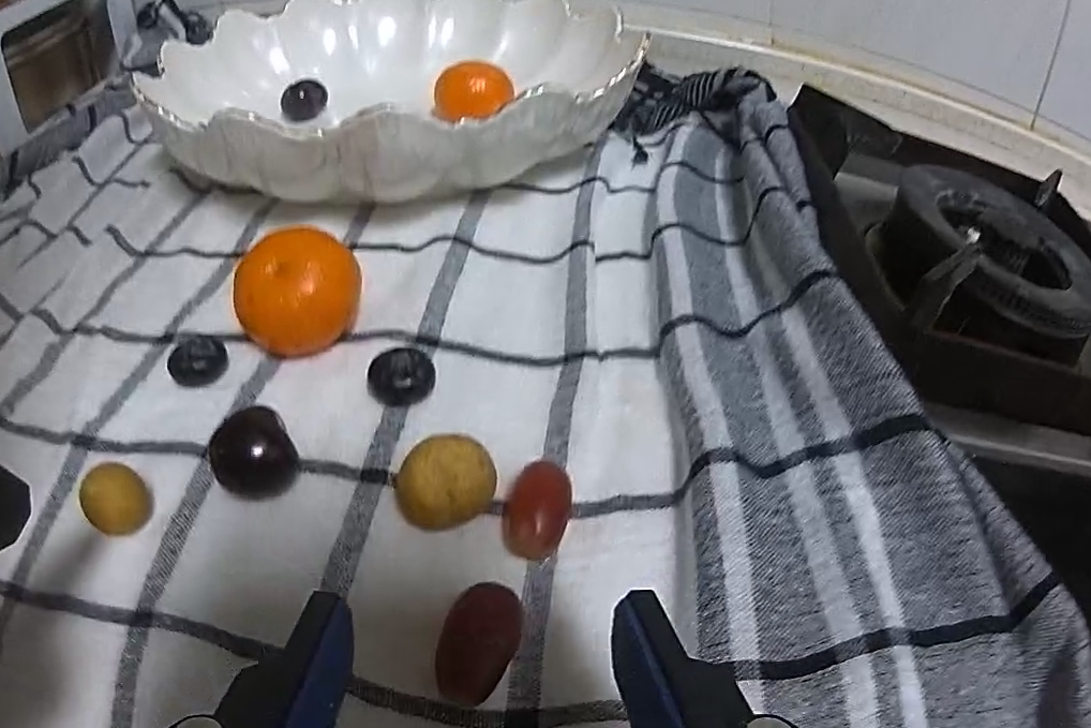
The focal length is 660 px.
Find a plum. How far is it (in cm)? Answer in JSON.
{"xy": [254, 449], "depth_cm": 18.1}
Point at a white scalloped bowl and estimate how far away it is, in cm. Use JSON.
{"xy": [249, 163], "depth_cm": 24.8}
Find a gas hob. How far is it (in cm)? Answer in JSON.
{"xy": [999, 270], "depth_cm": 19.6}
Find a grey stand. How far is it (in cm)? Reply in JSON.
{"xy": [45, 24], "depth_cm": 35.1}
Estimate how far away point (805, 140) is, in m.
0.261
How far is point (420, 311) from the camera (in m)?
0.245
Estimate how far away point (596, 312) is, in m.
0.245
